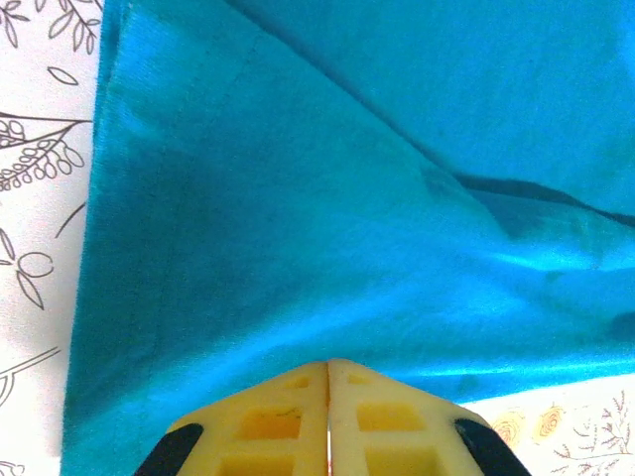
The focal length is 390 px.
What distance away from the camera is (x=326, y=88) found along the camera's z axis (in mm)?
98

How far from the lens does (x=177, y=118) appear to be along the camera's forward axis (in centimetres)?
8.5

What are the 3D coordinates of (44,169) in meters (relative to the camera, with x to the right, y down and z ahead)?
(-0.063, -0.016, 0.087)

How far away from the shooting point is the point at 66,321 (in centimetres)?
9.8

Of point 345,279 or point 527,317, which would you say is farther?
point 527,317

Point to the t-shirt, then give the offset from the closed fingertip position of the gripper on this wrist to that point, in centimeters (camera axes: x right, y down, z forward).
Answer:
(327, 198), offset (0.0, -4.6, 1.6)

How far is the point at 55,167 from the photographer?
8.8 cm

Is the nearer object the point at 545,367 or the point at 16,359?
the point at 16,359

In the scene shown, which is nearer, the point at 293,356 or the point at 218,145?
the point at 218,145

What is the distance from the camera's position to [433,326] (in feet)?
0.486

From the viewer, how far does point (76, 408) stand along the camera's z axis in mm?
100

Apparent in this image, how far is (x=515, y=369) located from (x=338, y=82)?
150 millimetres

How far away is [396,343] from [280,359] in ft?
0.147

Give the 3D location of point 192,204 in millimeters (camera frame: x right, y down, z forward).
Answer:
(-32, -8, 96)

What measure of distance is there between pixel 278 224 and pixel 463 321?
0.091 meters

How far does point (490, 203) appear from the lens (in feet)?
0.466

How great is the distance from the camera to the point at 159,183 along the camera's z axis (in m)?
0.091

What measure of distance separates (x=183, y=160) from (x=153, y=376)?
5.9cm
